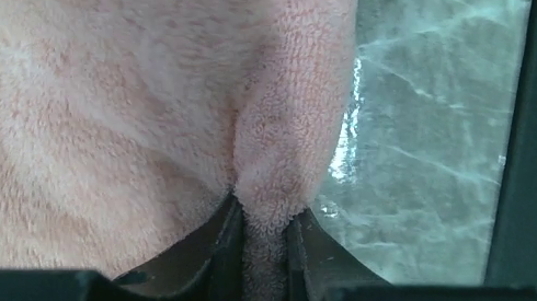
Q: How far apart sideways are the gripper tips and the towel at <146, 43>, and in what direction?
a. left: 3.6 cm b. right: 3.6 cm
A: a
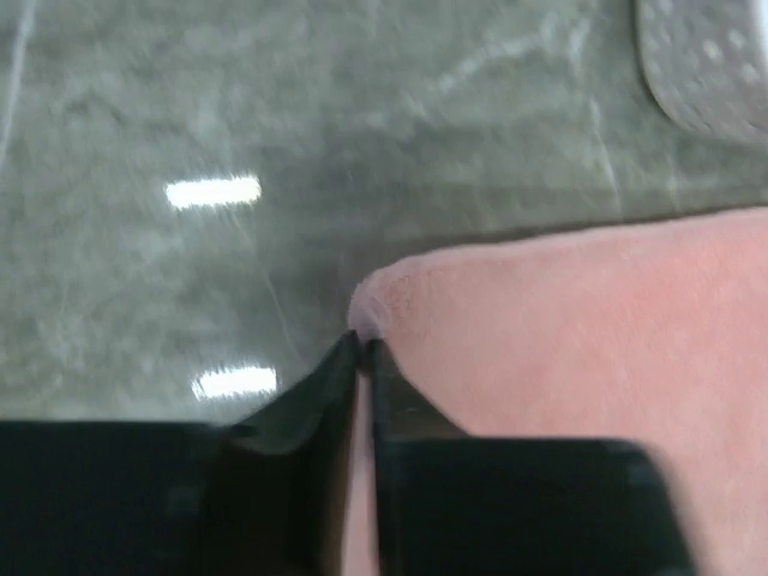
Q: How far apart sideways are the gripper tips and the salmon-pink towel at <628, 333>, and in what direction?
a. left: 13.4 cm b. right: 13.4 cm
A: b
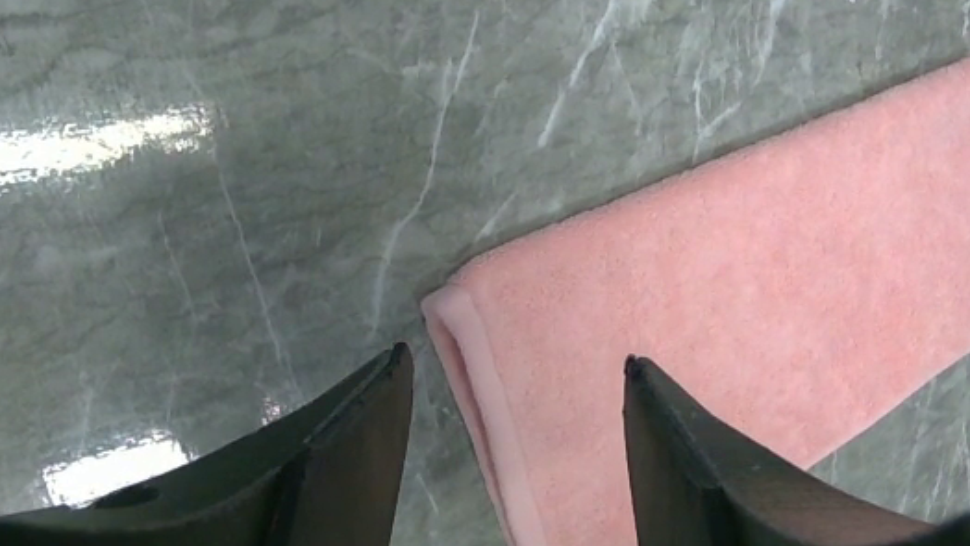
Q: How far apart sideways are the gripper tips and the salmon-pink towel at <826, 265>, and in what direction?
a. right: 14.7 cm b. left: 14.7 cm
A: a
